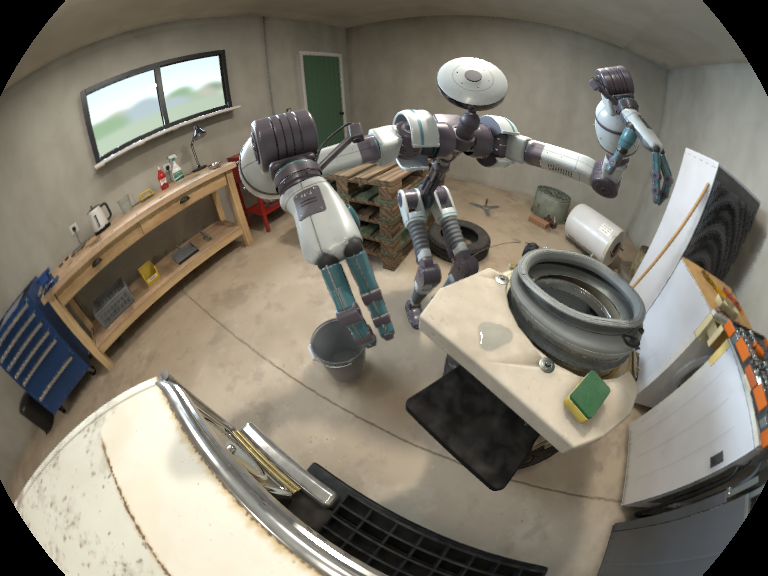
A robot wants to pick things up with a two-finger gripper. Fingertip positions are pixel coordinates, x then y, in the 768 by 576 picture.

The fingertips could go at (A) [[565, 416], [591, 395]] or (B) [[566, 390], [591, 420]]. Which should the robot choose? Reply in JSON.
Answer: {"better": "B", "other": "finger_hits_object"}

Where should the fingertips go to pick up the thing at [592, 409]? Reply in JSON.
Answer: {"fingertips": [[572, 383], [597, 413]]}

